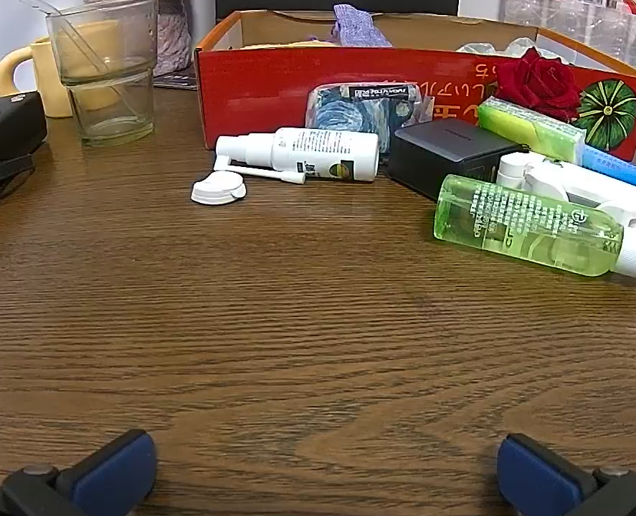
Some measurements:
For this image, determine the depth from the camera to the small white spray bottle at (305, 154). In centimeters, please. The small white spray bottle at (305, 154) sits about 30.0 cm away.
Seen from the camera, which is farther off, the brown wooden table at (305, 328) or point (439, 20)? My answer is point (439, 20).
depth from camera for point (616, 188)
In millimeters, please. About 244 mm from the camera.
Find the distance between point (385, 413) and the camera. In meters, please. I'd say 0.166 m.
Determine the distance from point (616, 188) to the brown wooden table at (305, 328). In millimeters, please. Around 175 mm.
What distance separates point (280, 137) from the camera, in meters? The camera is 0.302 m from point (280, 137).
